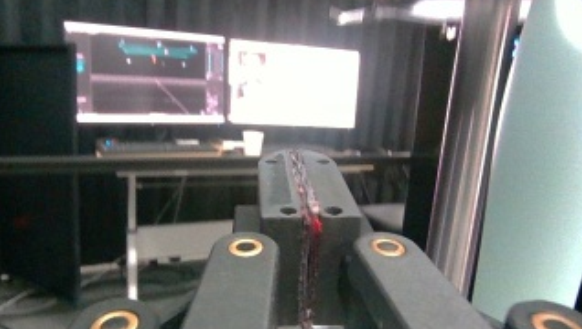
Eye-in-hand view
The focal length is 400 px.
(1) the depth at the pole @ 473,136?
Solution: Maybe 0.16 m.
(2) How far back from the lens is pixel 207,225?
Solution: I'd say 1.66 m.
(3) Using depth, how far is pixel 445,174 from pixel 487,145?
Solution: Somewhere around 0.02 m.
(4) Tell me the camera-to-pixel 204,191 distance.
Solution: 1.94 m or so.
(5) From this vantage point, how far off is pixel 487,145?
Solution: About 0.16 m.
